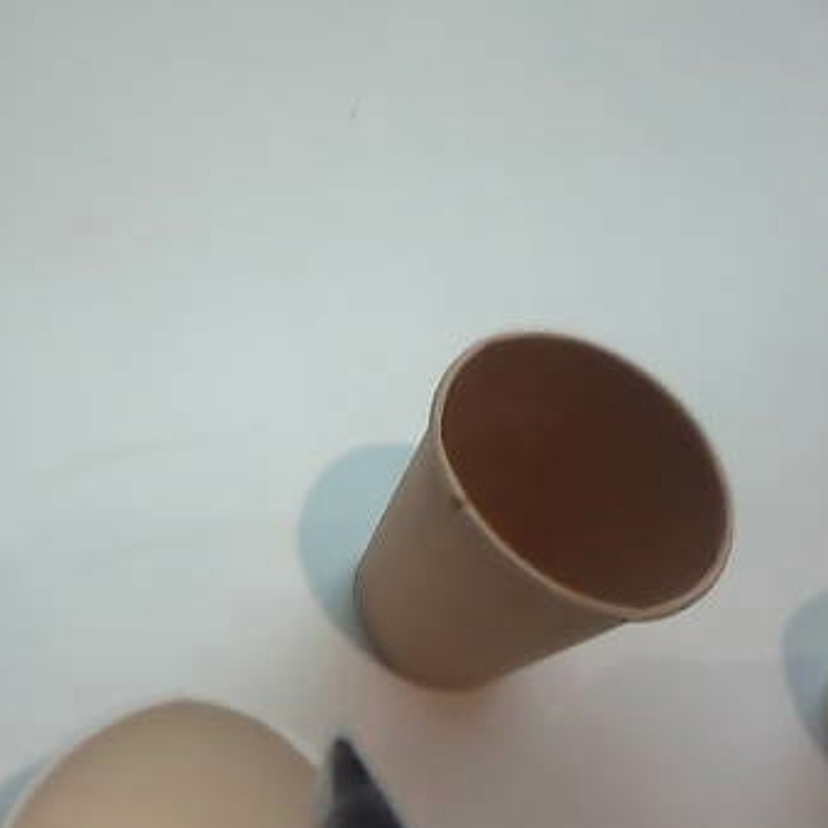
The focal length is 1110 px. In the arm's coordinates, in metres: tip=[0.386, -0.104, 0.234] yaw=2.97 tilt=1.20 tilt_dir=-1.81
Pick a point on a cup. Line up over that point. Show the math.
Cup: at (559, 510)
Going straight down, the gripper lands: below the picture
Error right in the picture: about 0.126 m
Error up in the picture: about 0.133 m
Picture right, in the arm's axes = (cos(yaw), sin(yaw)) = (cos(2.97), sin(2.97)) = (-0.985, 0.171)
Picture up, in the arm's axes = (-sin(yaw), cos(yaw)) = (-0.171, -0.985)
Move = error right * picture right + error up * picture up = 0.126 * (-0.985, 0.171) + 0.133 * (-0.171, -0.985) = (-0.147, -0.109) m
New position = tip + move = (0.386, -0.104) + (-0.147, -0.109) = (0.239, -0.213) m
Length of the move = sqrt((-0.147)^2 + (-0.109)^2) = 0.183 m
Lined up before the move (within 0.02 m)? 0.183 >= 0.02, so no
